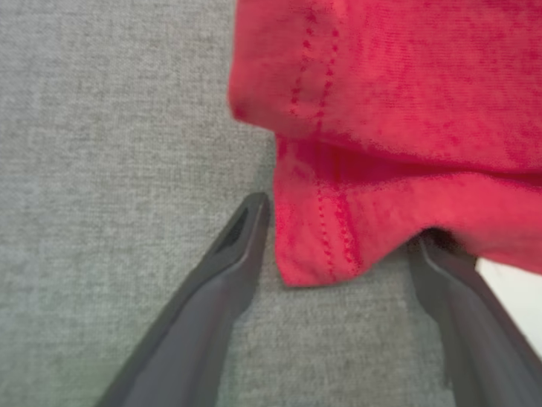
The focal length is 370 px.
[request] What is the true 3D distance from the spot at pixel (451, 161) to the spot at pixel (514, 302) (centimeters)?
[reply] approx. 4 cm
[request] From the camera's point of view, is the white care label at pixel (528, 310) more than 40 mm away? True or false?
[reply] true
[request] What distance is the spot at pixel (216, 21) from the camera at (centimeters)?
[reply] approx. 12 cm
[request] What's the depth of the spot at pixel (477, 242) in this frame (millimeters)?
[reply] approx. 81 mm
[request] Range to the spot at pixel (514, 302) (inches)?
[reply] approx. 3 in
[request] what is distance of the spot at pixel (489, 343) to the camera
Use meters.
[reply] approx. 0.06 m
